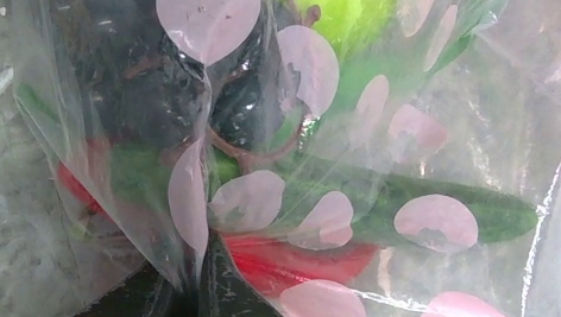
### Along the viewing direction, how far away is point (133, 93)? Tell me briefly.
The depth is 13 centimetres.

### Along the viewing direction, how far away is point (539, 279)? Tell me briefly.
The depth is 33 centimetres.

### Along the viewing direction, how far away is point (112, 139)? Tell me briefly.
The depth is 13 centimetres.

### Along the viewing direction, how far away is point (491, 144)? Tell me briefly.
The depth is 31 centimetres.

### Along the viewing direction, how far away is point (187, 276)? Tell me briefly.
The depth is 10 centimetres.

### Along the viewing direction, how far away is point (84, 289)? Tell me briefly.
The depth is 17 centimetres.

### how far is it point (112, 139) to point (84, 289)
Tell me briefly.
I get 7 centimetres.

